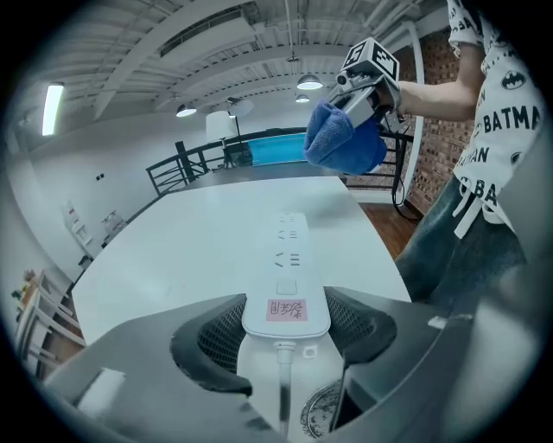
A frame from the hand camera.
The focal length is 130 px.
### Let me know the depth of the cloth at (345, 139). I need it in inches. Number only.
6

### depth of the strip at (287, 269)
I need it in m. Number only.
0.11

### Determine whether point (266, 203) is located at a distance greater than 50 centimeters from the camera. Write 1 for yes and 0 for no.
0

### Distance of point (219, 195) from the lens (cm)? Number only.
40

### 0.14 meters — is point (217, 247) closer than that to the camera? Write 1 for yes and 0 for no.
0

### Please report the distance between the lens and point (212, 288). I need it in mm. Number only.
148

